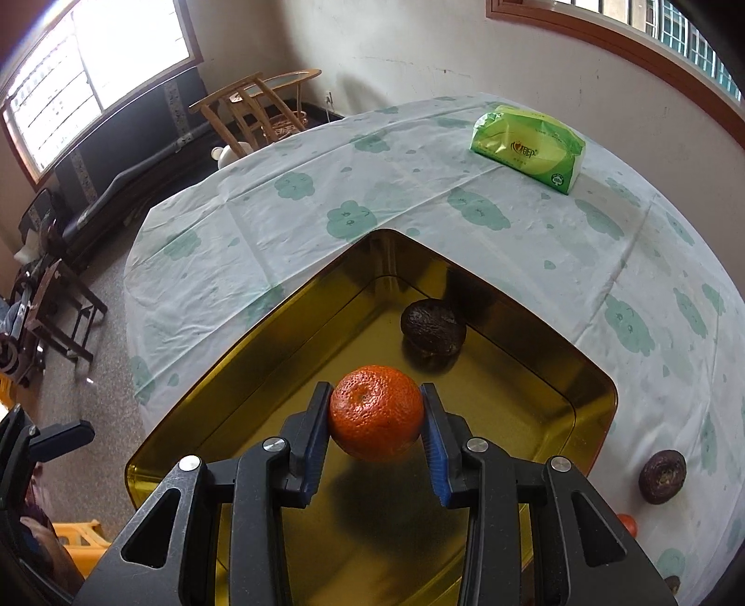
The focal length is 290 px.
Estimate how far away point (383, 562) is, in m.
0.117
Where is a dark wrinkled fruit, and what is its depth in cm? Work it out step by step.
Location: (430, 322)
Endpoints: (410, 305), (459, 352)
Size in the image = sqrt((459 - 410)**2 + (352 - 305)**2) = 68 px
Actual size ~ 4.0 cm
Distance = focal length * actual size / size in the image = 290 * 4.0 / 68 = 17.1 cm
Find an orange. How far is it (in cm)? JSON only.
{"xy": [376, 409], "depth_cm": 9.6}
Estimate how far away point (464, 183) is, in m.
0.270
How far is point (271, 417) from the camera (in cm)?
16.6
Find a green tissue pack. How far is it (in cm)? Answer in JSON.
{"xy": [531, 141], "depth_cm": 24.5}
